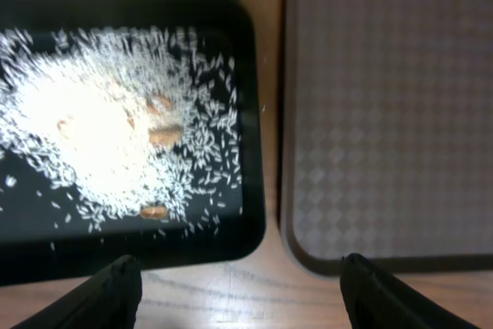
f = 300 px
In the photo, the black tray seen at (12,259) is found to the left of the gripper.
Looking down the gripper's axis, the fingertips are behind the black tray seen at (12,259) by 0.094m.
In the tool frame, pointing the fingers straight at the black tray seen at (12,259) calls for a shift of 0.169m left and 0.087m down.
